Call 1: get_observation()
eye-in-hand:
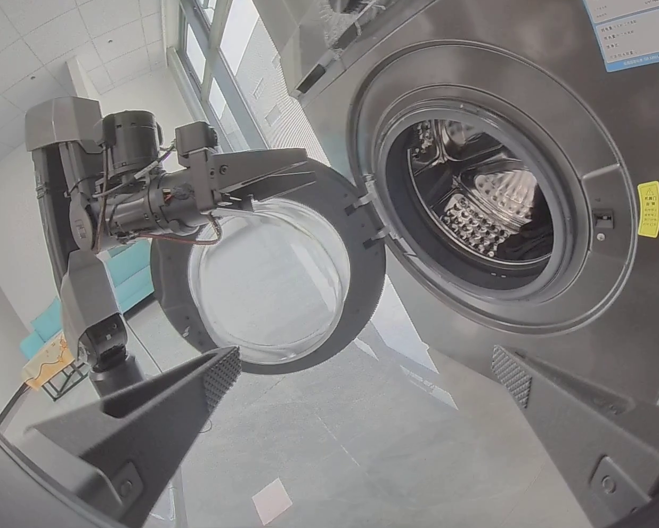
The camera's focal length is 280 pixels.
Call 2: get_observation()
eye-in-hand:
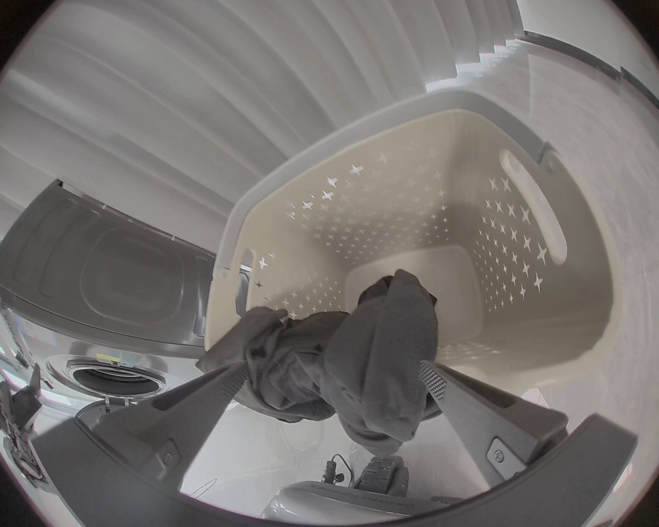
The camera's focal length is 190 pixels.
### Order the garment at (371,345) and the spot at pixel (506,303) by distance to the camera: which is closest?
The garment at (371,345)

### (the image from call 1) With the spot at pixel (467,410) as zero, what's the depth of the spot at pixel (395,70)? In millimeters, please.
-287 mm

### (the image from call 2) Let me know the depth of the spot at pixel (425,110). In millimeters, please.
155 mm

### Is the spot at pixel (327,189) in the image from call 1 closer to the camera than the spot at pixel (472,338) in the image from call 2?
No

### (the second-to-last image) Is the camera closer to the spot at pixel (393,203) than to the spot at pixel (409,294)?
Yes

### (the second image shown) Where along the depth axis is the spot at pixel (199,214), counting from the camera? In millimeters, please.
575 mm

